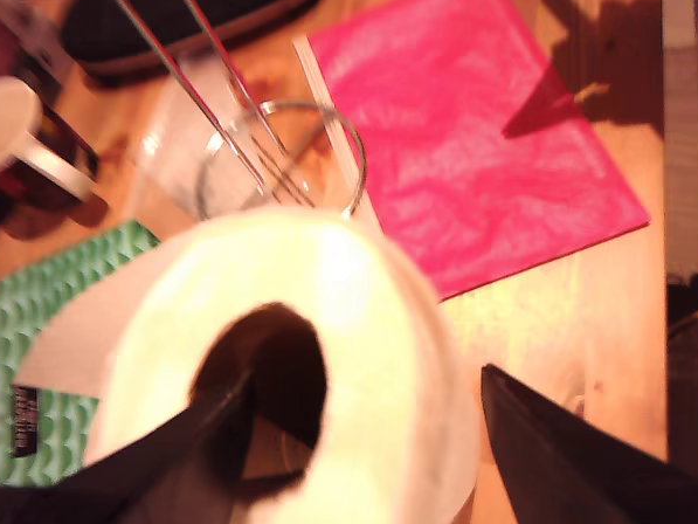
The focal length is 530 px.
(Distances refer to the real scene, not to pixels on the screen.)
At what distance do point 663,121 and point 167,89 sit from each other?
0.391 metres

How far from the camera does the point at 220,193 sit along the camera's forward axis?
0.419 meters

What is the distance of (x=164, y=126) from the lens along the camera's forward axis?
455 mm

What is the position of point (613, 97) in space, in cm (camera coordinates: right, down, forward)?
(18.5, -11.5, 37.3)

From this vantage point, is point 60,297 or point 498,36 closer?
point 60,297

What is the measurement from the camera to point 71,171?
0.391m

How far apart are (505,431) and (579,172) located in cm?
29.0

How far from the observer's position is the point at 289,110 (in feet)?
1.424

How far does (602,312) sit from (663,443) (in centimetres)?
7.9

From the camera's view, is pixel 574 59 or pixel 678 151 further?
pixel 574 59

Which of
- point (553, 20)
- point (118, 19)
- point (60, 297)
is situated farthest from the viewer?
point (118, 19)

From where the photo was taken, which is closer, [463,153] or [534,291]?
[534,291]

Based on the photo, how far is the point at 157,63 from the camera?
0.482 meters

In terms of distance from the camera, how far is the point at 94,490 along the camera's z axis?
74 millimetres

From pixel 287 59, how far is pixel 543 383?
12.89 inches

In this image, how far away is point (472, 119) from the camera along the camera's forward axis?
392 millimetres

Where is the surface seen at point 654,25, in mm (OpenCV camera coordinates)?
(221, -171, 386)

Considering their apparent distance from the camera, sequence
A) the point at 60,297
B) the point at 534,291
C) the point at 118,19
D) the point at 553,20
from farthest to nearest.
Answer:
the point at 118,19
the point at 553,20
the point at 60,297
the point at 534,291

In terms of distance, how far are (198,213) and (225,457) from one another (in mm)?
332

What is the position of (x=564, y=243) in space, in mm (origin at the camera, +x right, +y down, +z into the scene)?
(139, -12, 344)

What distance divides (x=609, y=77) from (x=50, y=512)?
417mm

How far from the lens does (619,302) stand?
12.74 inches

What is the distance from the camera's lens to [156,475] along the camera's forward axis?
0.087m
